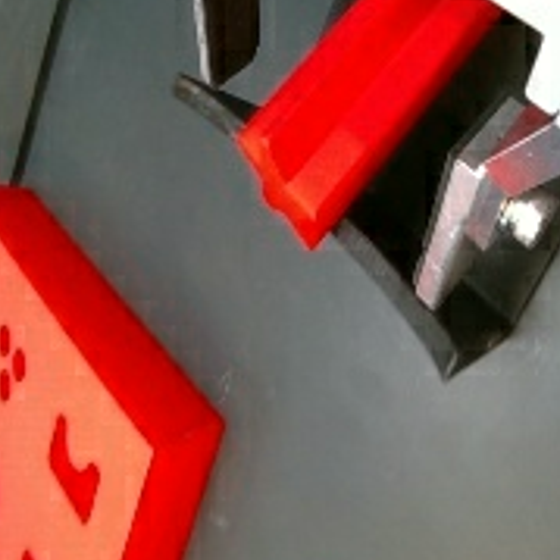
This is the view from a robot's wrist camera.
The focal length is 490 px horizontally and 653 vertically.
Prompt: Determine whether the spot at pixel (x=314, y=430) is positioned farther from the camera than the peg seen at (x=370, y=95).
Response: Yes

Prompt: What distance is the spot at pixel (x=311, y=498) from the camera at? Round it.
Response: Estimated at 0.23 m.

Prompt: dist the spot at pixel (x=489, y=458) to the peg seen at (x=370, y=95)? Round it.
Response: Just about 0.11 m.

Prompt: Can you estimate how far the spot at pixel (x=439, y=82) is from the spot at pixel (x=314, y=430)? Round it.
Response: The distance is about 0.13 m.

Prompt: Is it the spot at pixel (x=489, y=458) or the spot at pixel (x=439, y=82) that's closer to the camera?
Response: It looks like the spot at pixel (x=439, y=82) is nearer.

